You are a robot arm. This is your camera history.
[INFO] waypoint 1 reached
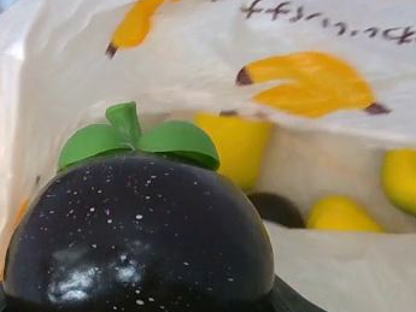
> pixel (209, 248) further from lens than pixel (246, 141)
No
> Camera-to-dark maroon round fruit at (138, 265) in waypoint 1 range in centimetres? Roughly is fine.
9
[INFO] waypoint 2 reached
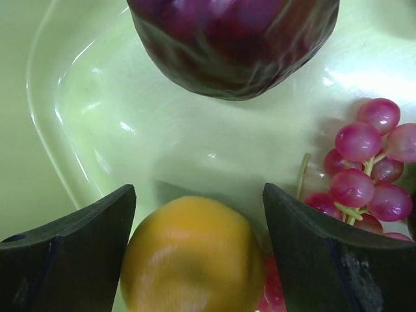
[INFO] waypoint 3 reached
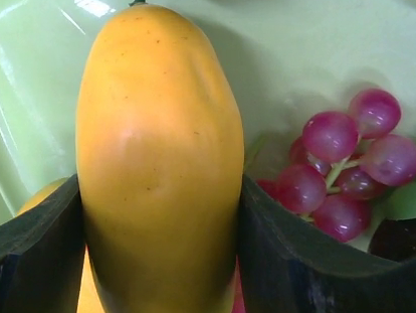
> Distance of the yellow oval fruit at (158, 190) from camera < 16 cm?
Yes
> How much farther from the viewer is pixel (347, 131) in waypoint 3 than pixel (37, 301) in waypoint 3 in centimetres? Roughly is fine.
6
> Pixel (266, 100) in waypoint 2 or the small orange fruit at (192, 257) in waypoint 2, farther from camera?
pixel (266, 100) in waypoint 2
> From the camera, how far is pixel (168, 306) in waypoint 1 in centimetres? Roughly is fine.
9
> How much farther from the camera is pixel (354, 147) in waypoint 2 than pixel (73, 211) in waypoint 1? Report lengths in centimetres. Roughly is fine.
2
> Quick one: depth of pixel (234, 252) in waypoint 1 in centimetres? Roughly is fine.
10
